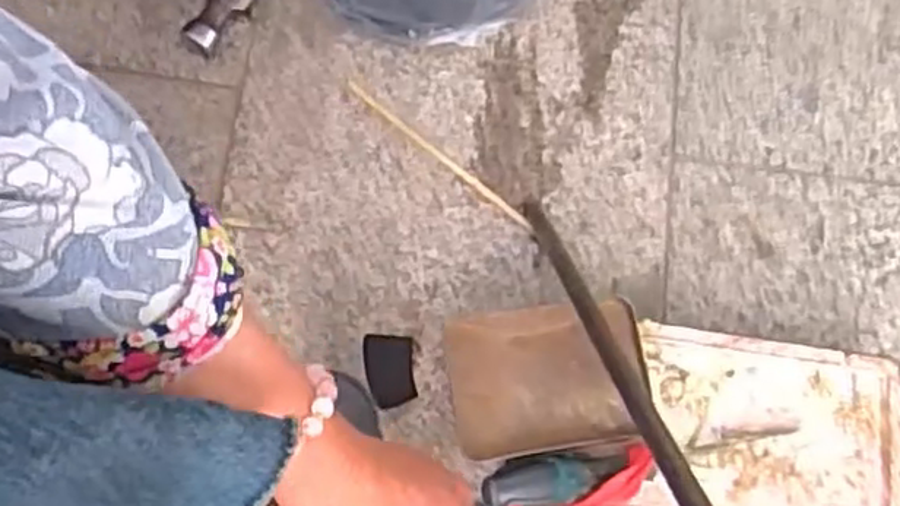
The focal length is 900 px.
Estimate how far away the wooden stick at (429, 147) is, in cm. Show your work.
Opposite edges: (347, 83), (533, 230)
Physical size ≈ 16.2 cm
Size in pixels = √((533 - 347)² + (230 - 83)²) = 237 px
Distance from the camera = focal length × physical size / size in pixels = 900 × 16.2 / 237 = 61.5 cm
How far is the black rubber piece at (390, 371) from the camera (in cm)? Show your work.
Opposite edges: (389, 334), (389, 409)
Physical size ≈ 4.7 cm
Size in pixels = 409 - 334 = 75 px
Distance from the camera = focal length × physical size / size in pixels = 900 × 4.7 / 75 = 56.4 cm
